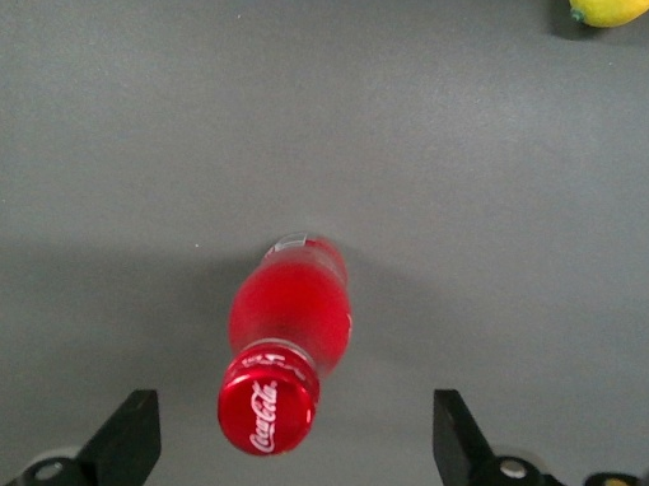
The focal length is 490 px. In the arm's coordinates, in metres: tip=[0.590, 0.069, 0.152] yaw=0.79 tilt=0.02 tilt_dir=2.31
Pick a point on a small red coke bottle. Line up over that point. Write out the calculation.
Small red coke bottle: pixel (292, 321)
Spot straight below the gripper: (290, 400)
Offset right in the picture: about 0.000 m
Offset up in the picture: about 0.023 m
Picture right, in the arm's axes = (cos(yaw), sin(yaw)) = (cos(0.79), sin(0.79)) = (0.704, 0.710)
Picture up, in the arm's axes = (-sin(yaw), cos(yaw)) = (-0.710, 0.704)
Move = offset right * picture right + offset up * picture up = 0.000 * (0.704, 0.710) + 0.023 * (-0.710, 0.704) = (-0.016, 0.016) m
Target = tip + move = (0.590, 0.069) + (-0.016, 0.016) = (0.574, 0.085) m
Distance to move = sqrt((-0.016)^2 + 0.016^2) = 0.023 m
Lined up before the move (within 0.02 m)? 0.023 >= 0.02, so no
